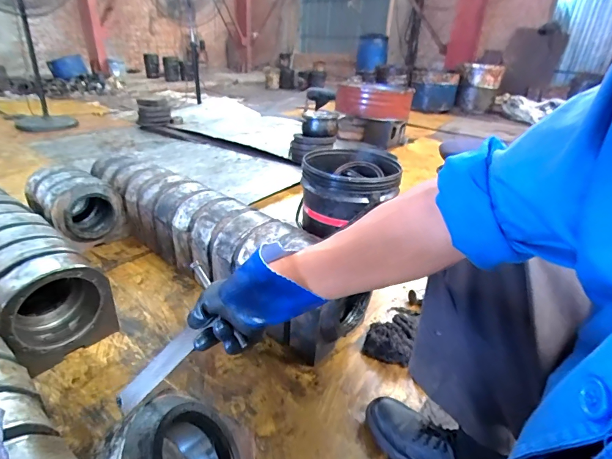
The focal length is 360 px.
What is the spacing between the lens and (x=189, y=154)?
2718mm

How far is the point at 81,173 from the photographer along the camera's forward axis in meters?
1.321

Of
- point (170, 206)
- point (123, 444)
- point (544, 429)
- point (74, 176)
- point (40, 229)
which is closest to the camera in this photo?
point (544, 429)

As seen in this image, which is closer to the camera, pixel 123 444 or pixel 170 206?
pixel 123 444

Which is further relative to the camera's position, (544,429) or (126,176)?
(126,176)

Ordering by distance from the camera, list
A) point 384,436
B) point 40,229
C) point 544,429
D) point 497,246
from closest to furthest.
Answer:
point 544,429, point 497,246, point 384,436, point 40,229

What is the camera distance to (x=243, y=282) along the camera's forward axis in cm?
42.8

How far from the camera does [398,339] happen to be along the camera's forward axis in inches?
35.04

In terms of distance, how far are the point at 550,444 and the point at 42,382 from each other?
962mm

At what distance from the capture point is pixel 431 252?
39.1 centimetres

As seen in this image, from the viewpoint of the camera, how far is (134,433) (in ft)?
1.512

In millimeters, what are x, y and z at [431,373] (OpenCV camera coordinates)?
(222, 256, 653)

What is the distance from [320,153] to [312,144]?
1067 mm

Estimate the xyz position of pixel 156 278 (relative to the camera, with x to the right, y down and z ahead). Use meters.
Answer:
(-0.479, 0.157, 1.145)

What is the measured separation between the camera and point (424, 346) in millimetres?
681

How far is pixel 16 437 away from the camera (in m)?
0.452

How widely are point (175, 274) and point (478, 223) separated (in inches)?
40.62

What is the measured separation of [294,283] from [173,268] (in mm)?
894

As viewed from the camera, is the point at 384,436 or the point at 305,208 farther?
the point at 305,208

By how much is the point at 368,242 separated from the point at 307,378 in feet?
1.813

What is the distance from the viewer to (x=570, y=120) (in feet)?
0.932

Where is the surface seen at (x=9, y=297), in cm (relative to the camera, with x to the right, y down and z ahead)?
(-59.1, 13.5, 70.1)

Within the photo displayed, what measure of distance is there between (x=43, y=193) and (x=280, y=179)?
1.110 metres
